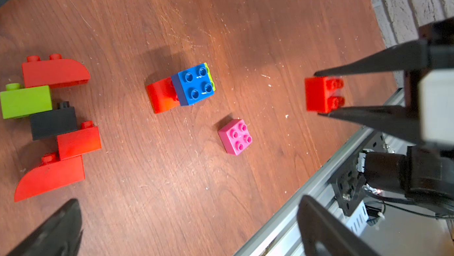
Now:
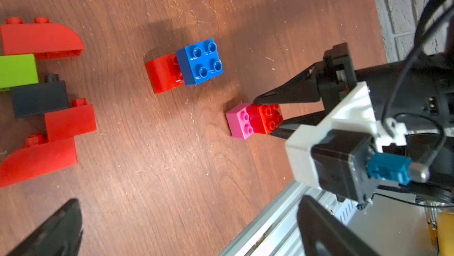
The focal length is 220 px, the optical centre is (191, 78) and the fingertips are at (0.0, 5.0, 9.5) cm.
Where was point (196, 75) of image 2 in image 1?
[189, 97]
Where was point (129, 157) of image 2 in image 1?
[132, 173]
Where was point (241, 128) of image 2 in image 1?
[232, 145]
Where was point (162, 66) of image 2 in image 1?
[161, 88]
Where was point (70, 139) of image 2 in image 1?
[79, 157]
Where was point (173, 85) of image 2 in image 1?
[171, 106]
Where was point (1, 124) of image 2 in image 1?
[21, 145]
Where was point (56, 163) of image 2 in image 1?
[67, 179]
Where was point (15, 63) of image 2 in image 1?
[33, 94]
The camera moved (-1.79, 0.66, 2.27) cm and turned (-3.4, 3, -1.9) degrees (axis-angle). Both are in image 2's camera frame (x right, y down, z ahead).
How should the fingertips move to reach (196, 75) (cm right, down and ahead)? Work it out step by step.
In image 1: (189, 97)
Lens distortion: small
Corrected for the turn = (189, 97) rotated by (3.4, -3, 1.9) degrees = (177, 84)
Disparity in x = 177 - 196 = -19 px
Pixels from centre = 177 - 191 = -14 px
Depth = (focal length * move right - pixels from centre * move ahead) / disparity = (220 * (-1.79) - (-14) * 2.27) / (-19) = (-393.8 - (-31.78)) / (-19) = -362.02 / (-19) = 19.1 cm
Right of the camera = (x - centre x) * depth / focal length = (196 - 191) * 19.1 / 220 = 0.4 cm
Down from the camera = (y - centre y) * depth / focal length = (75 - 78) * 19.1 / 220 = -0.3 cm
From the fingertips = (right, down, depth) - fingertips = (0.4, -0.3, 19.1) - (0.0, 5.0, 9.5) = (0.4, -5.3, 9.6) cm
Between the fingers? no
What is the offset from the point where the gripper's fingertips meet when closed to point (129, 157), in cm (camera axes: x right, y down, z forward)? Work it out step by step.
In image 1: (132, 173)
Lens distortion: small
Corrected for the turn = (132, 173) rotated by (3.4, -3, 1.9) degrees = (118, 157)
Disparity in x = 118 - 129 = -11 px
Pixels from centre = 118 - 191 = -73 px
Depth = (focal length * move right - pixels from centre * move ahead) / disparity = (220 * (-1.79) - (-73) * 2.27) / (-11) = (-393.8 - (-165.71)) / (-11) = -228.09 / (-11) = 20.7 cm
Right of the camera ≈ -5.9 cm
Down from the camera ≈ 7.0 cm
From the fingertips = (right, down, depth) - fingertips = (-5.9, 7.0, 20.7) - (0.0, 5.0, 9.5) = (-5.9, 2.0, 11.2) cm
Between the fingers? no
